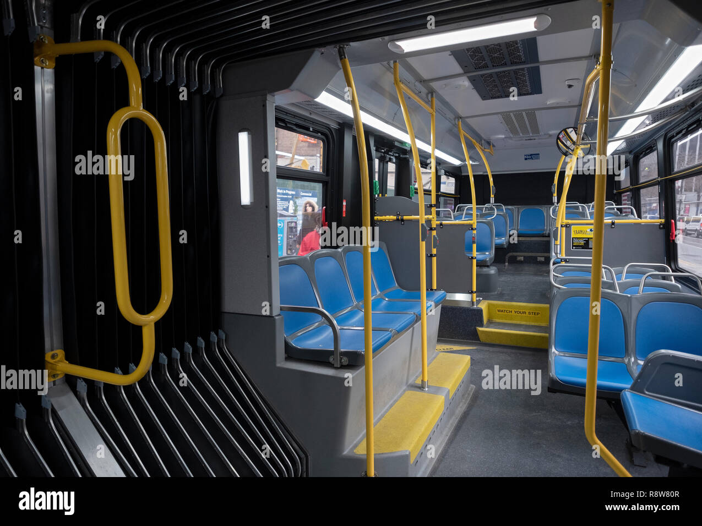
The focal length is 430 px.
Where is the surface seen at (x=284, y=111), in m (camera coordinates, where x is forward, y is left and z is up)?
(4.07, 0.62, 1.42)

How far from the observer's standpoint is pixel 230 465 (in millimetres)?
2273

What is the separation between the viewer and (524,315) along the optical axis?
5.83 m

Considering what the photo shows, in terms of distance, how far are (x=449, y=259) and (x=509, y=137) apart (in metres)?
3.61

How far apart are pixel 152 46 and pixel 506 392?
12.7ft

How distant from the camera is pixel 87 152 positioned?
199 cm

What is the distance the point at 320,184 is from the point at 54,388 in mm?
3442

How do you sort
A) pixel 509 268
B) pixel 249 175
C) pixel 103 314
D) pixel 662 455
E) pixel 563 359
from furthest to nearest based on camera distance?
pixel 509 268, pixel 563 359, pixel 249 175, pixel 103 314, pixel 662 455

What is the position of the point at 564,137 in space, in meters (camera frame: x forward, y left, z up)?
(4.24, -2.08, 1.22)

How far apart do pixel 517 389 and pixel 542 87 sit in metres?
3.29

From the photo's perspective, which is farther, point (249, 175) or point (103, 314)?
point (249, 175)

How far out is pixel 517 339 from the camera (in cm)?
537

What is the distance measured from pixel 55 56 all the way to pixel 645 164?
27.2 feet

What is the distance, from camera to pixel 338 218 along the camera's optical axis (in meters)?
5.09

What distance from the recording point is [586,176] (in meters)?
10.6

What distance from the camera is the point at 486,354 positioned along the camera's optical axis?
5246mm

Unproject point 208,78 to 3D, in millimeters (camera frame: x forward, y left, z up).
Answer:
(2528, 827, 1076)

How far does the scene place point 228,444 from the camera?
2384 millimetres

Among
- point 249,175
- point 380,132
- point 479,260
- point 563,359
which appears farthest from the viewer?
point 479,260

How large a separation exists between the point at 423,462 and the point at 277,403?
1.01 meters

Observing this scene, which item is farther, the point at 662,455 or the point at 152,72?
the point at 152,72

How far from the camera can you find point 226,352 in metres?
2.77

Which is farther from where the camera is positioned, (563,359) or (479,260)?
(479,260)
